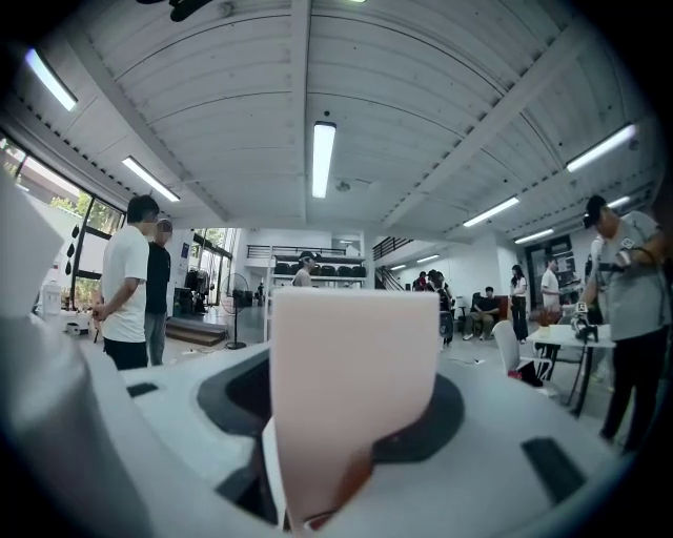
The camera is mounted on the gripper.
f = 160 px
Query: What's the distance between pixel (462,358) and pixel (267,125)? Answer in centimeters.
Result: Roughly 430.2 centimeters.
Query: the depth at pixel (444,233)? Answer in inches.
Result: Roughly 150.0 inches.
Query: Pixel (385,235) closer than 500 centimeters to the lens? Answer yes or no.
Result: Yes.
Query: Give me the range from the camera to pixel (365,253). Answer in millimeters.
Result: Roughly 3564 millimeters.
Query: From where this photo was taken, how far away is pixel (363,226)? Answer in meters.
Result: Roughly 3.663 meters.
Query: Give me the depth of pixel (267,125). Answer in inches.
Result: Roughly 53.0 inches.
